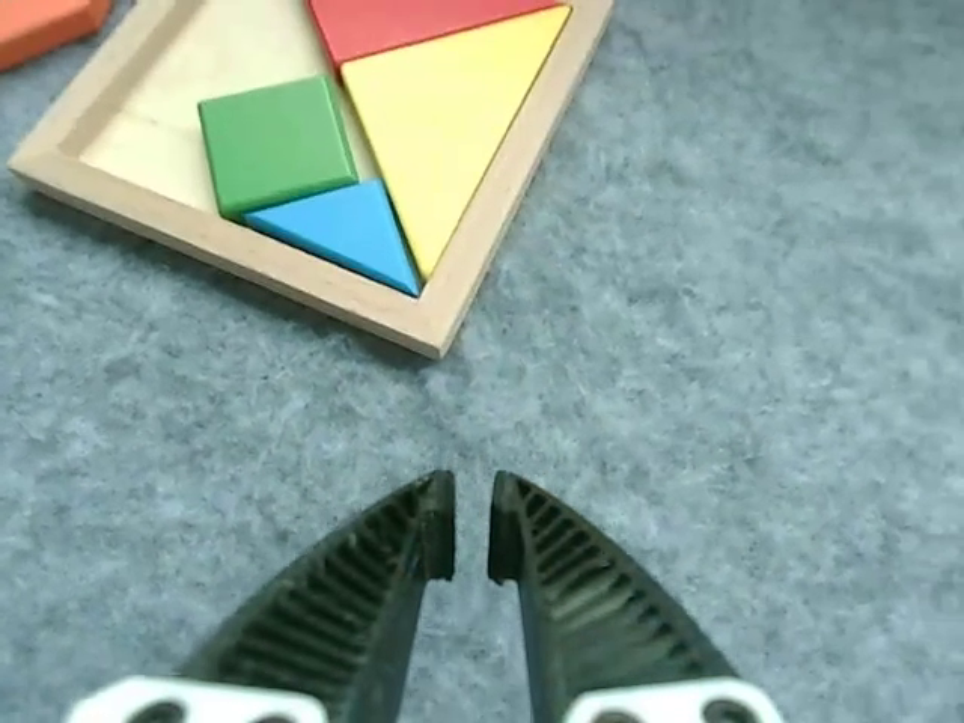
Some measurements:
Q1. Trimming the image upward from its lower edge, which of the red triangle at (x=356, y=29) or the green square is the first to be trimmed off?
A1. The green square

Q2. If a vertical crop line were drawn between the yellow triangle at (x=437, y=101) and the green square, which side, right or left, should you keep to retain the yellow triangle at (x=437, y=101)?
A2. Right

Q3. If the photo is flipped horizontally, on which side of the yellow triangle at (x=437, y=101) would the green square appear: right or left?
A3. Right

Q4. If the screen darkens row by row starting at the bottom, which of the light blue triangle at (x=347, y=226) or the red triangle at (x=356, y=29) goes dark first?
A4. The light blue triangle

